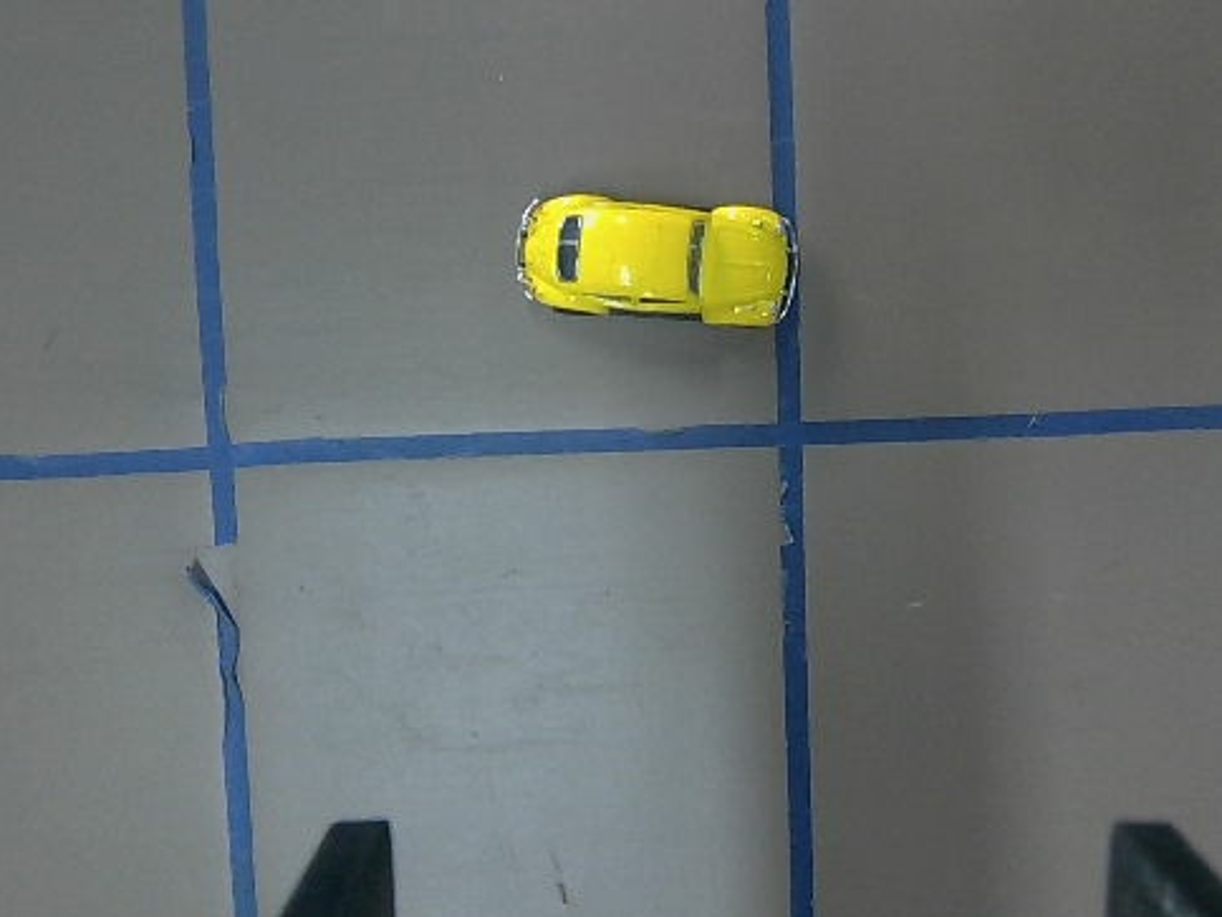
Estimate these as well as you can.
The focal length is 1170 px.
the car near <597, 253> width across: 0.04 meters
